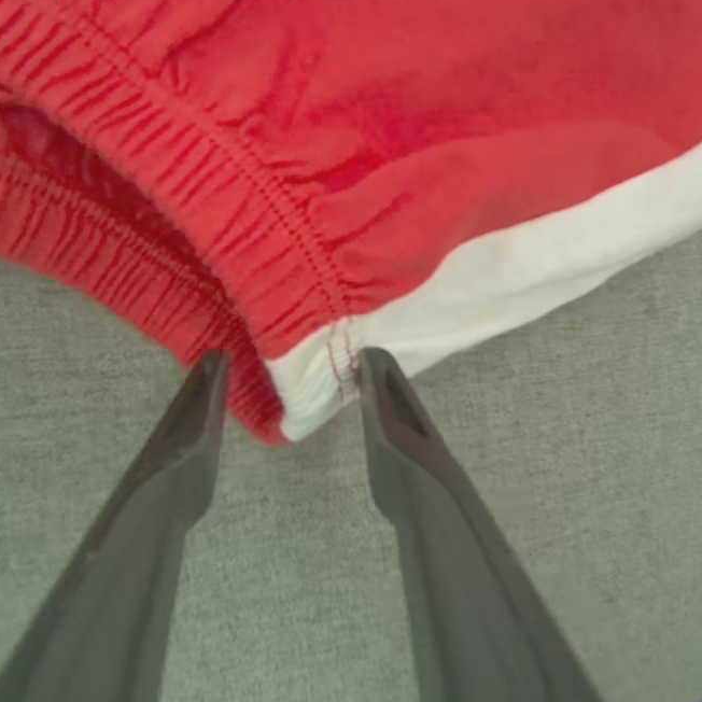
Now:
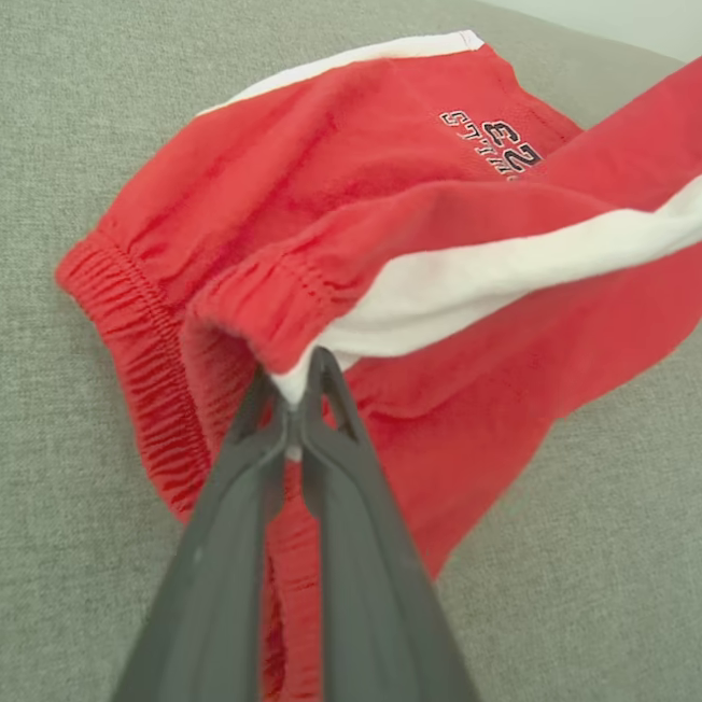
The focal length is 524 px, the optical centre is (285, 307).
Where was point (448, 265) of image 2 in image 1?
moved
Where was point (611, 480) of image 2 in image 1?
out of view
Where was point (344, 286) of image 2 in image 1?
moved
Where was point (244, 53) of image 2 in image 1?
out of view
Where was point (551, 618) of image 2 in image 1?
out of view
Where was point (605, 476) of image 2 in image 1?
out of view
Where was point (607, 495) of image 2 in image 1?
out of view
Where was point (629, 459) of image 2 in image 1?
out of view
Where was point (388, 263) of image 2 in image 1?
moved
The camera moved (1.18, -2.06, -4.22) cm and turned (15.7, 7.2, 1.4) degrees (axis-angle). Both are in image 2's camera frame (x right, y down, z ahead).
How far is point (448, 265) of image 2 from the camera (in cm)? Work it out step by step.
Same point in image 1: it moved, so can't triangulate
Depth by eye ≈ 10.8 cm
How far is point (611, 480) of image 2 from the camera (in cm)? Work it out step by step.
Same point in image 1: out of view, so can't triangulate
Depth by eye ≈ 20.6 cm
